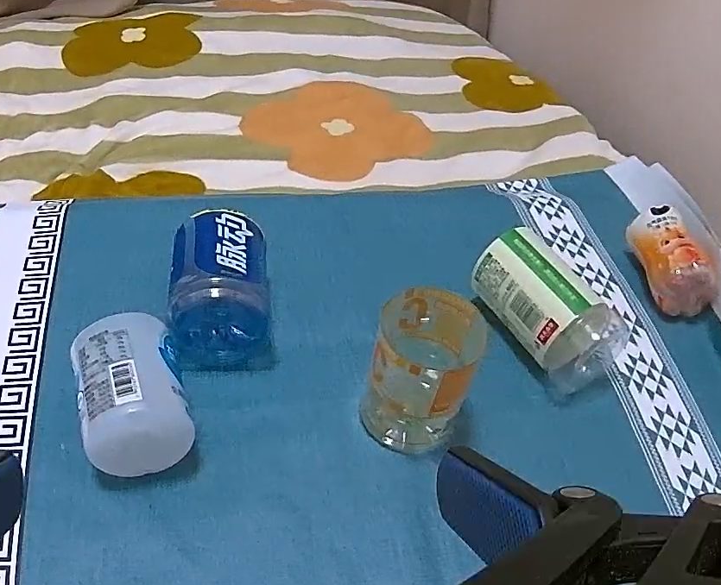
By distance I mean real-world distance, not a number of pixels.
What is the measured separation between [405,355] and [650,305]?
0.289 m

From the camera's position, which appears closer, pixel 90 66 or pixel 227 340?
pixel 227 340

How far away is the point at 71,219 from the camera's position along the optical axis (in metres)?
0.476

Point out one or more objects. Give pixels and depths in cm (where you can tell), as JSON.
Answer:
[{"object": "small orange cartoon-print container", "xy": [675, 262], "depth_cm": 47.2}, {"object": "green-and-white labelled clear cup", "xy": [546, 305]}, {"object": "floral striped quilt", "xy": [157, 98], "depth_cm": 97.1}, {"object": "blue-labelled clear cup", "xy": [222, 284]}]

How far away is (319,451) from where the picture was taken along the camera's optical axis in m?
0.366

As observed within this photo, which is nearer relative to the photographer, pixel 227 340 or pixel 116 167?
pixel 227 340

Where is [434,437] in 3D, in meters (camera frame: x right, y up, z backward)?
(0.044, -0.082, -0.365)

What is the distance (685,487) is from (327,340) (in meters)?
0.267

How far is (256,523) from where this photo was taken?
327 millimetres

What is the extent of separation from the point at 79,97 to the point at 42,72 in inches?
4.75

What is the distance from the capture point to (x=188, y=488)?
334mm

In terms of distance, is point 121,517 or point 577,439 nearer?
point 121,517

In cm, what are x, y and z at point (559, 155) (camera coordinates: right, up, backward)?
(31.1, 20.6, -94.3)

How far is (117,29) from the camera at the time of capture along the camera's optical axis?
1.109 meters

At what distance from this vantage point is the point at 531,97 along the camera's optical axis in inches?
43.67

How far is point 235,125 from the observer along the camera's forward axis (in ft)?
3.100

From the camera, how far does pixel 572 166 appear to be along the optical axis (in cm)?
91.0

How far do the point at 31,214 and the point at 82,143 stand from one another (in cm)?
45.9
